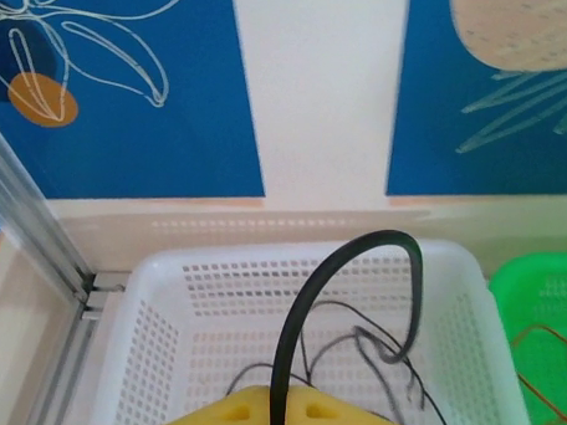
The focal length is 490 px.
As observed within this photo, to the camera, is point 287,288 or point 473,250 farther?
point 473,250

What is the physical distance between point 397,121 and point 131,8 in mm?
233

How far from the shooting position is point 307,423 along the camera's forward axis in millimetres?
74

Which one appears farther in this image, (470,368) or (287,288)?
(287,288)

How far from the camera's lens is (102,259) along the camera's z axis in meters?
0.629

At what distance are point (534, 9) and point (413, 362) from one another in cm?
34.3

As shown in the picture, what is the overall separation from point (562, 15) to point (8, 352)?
1.984 ft

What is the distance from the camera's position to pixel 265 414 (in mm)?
78

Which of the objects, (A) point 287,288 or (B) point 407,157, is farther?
(A) point 287,288

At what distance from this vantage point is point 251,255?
0.502 metres

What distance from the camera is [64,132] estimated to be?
46.2 centimetres

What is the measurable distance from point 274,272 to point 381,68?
0.759ft

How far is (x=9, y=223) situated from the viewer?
520 millimetres

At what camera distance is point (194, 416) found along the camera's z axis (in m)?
0.077

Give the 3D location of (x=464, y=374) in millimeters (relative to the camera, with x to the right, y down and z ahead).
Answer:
(167, 150, 448)

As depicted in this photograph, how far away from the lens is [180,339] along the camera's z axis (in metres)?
0.540

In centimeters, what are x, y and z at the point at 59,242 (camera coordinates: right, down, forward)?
(-27.3, 3.7, 58.4)

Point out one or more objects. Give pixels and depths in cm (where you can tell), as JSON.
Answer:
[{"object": "white basket", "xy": [197, 308], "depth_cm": 54.8}, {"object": "black cable", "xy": [371, 237]}]
